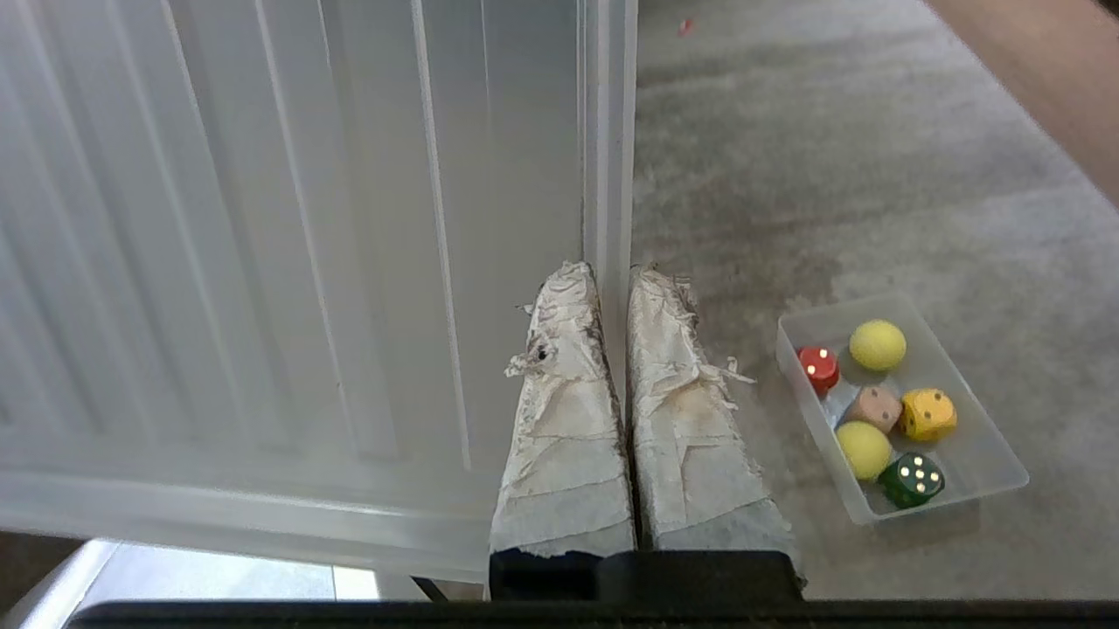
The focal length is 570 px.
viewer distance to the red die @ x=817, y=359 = 28 inches
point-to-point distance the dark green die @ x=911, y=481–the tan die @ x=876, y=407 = 4 inches
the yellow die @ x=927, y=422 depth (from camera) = 26 inches
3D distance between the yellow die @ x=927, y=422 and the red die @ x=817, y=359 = 5 inches
